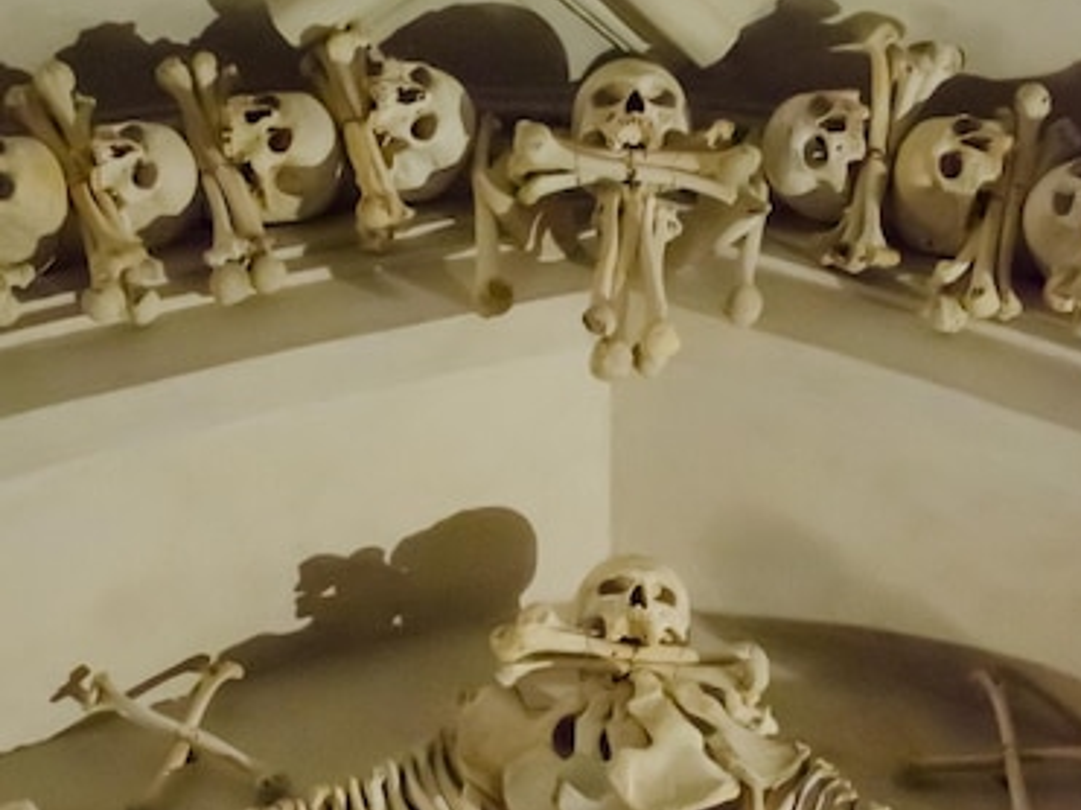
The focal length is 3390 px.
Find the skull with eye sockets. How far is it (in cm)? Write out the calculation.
Pixel: (630, 106)
Endpoints: (575, 109), (686, 100)
Span in pixels = √((686 − 575)² + (109 − 100)²) = 111 px
Physical span ≈ 14.2 cm
Distance from the camera = focal length × physical span ÷ span in pixels = 3390 × 14.2 ÷ 111 = 433.7 cm
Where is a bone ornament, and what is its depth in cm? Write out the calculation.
Pixel: (627, 205)
Endpoints: (520, 123), (759, 307)
Span in pixels = √((759 − 520)² + (307 − 123)²) = 302 px
Physical span ≈ 38.2 cm
Distance from the camera = focal length × physical span ÷ span in pixels = 3390 × 38.2 ÷ 302 = 428.8 cm
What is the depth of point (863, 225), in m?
4.392
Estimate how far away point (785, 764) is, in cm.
432.1
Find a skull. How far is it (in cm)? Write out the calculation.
Pixel: (945, 179)
Endpoints: (913, 246), (977, 118)
Span in pixels = √((977 − 913)² + (246 − 118)²) = 143 px
Physical span ≈ 18.4 cm
Distance from the camera = focal length × physical span ÷ span in pixels = 3390 × 18.4 ÷ 143 = 436.2 cm
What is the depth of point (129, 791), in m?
4.488
